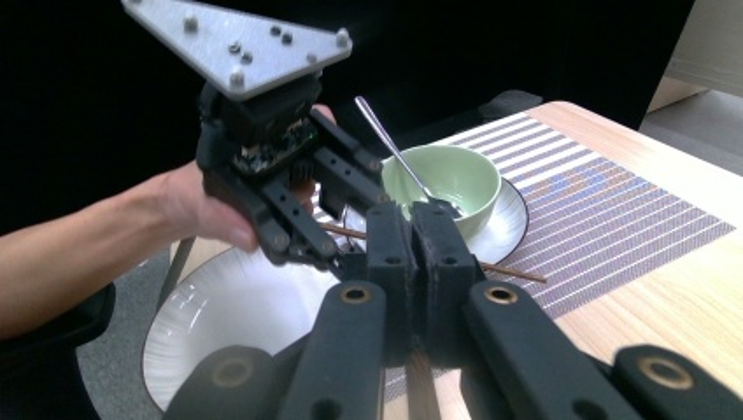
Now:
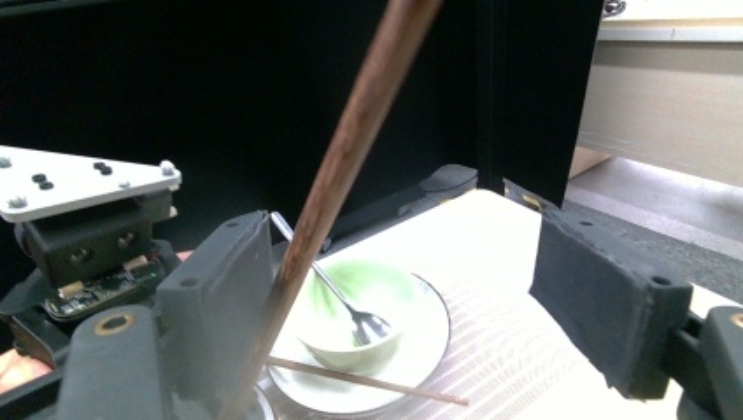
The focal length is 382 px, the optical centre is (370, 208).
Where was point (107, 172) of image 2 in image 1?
moved
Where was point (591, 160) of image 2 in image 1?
[676, 93]
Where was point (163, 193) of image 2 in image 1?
moved
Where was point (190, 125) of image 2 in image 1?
hidden
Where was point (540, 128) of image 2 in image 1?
[625, 51]
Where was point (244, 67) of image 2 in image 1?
out of view
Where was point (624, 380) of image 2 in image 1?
on the gripper
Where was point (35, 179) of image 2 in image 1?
moved
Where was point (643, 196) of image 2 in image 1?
[732, 138]
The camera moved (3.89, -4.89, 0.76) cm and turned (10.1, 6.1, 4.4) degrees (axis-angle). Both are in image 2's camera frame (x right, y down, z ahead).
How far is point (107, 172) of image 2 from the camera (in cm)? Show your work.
In image 1: it moved, so can't triangulate
Estimated depth ≈ 17.1 cm
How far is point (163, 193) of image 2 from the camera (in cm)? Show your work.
In image 1: it moved, so can't triangulate
Estimated depth ≈ 18.7 cm
